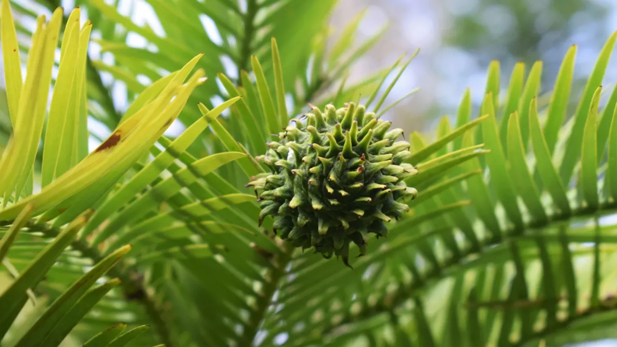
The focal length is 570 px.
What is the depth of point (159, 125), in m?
0.208
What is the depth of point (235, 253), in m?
0.316
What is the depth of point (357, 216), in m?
0.252
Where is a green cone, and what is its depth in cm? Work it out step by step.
Location: (334, 180)
Edges: (260, 223), (403, 141)
Size in pixels = sqrt((403 - 260)^2 + (223 - 141)^2) = 165 px
Actual size ≈ 7.4 cm
Depth = focal length * actual size / size in pixels = 570 * 7.4 / 165 = 25.6 cm
